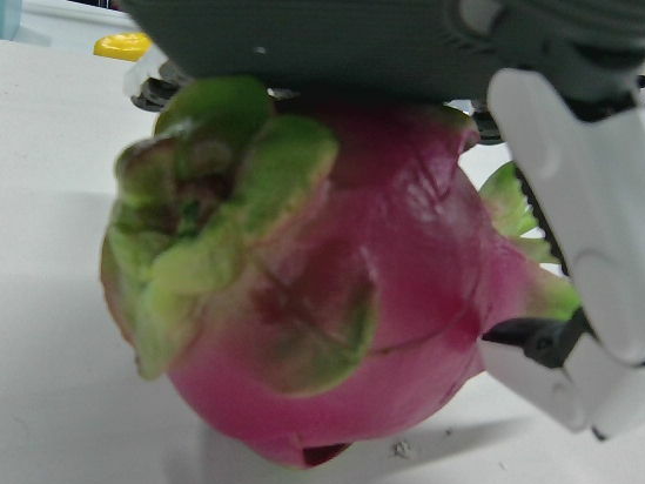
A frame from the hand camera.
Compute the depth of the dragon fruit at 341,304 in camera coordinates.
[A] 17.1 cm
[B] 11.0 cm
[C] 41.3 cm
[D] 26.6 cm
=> B
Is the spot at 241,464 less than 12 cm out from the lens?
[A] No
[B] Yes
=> A
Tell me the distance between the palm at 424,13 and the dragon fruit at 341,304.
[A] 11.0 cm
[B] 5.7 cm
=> B
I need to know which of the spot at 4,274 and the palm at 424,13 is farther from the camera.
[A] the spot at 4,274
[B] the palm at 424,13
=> A
